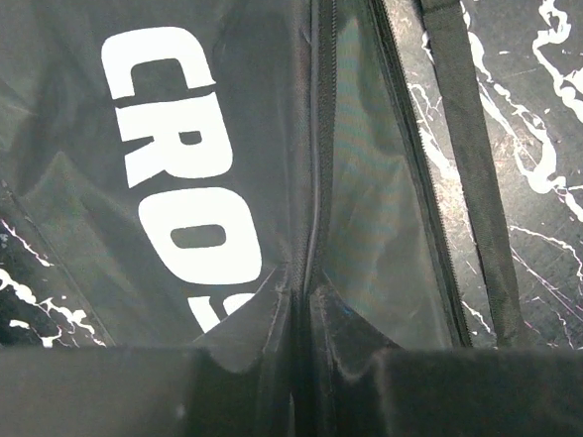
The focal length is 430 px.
I'd like the distance from the camera to the point at (55,61). (Unit: cm)
Approximately 22.4cm.
Does the point at (544,324) or the point at (343,347) sit farther from the camera?
The point at (544,324).
the depth at the point at (459,242) in cm?
Approximately 22.2cm.
How far into the scene is the point at (391,121), counting from the camera in cm?
Approximately 21.3cm.
Please tell me the depth of the point at (194,213) as seen from the camera. (Unit: cm)
Approximately 23.1cm.
What's the camera depth reading for the point at (16,43) in cm?
Approximately 22.4cm.
